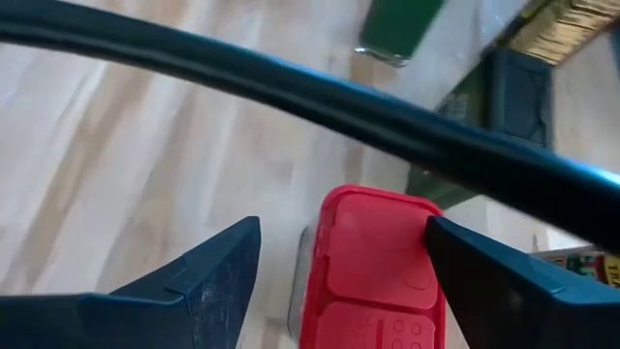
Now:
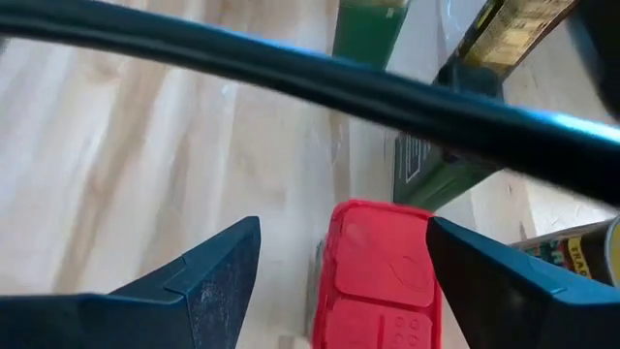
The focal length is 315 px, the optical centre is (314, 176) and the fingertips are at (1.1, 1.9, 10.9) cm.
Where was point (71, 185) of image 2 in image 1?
[61, 123]
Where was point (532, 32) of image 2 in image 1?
[586, 28]
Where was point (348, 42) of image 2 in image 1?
[379, 24]
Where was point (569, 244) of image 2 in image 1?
[605, 262]
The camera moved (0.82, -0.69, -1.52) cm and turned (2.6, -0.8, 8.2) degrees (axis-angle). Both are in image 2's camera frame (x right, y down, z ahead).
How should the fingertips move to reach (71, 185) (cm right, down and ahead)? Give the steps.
Match in image 1: (61, 123)
Lens distortion: small
Without the rotation = (61, 123) rotated by (-2.6, 0.8, -8.2) degrees = (65, 174)
Disparity in y = 174 − 185 = -11 px
Pixels from centre = 174 − 176 = -2 px
Depth = (focal length × move down − pixels from centre × move ahead) ÷ disparity = (315 × (-0.69) − (-2) × (-1.52)) ÷ (-11) = (-217.35 − 3.04) ÷ (-11) = -220.39 ÷ (-11) = 20.0 cm
Right of the camera ≈ -15.7 cm
Down from the camera ≈ 0.6 cm
Offset = (right, down, depth) − fingertips = (-15.7, 0.6, 20.0) − (1.1, 1.9, 10.9) = (-16.8, -1.3, 9.1) cm
Between the fingers? no
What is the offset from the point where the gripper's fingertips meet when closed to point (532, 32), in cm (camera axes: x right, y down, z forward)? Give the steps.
Match in image 1: (586, 28)
Lens distortion: small
Without the rotation = (586, 28) rotated by (-2.6, 0.8, -8.2) degrees = (565, 7)
Disparity in x = 565 − 532 = 33 px
Pixels from centre = 565 − 314 = 251 px
Depth = (focal length × move right − pixels from centre × move ahead) ÷ disparity = (315 × 0.82 − 251 × (-1.52)) ÷ 33 = (258.3 − (-381.52)) ÷ 33 = 639.82 ÷ 33 = 19.4 cm
Right of the camera ≈ 13.6 cm
Down from the camera ≈ -9.0 cm
Offset = (right, down, depth) − fingertips = (13.6, -9.0, 19.4) − (1.1, 1.9, 10.9) = (12.5, -10.9, 8.5) cm
Between the fingers? no
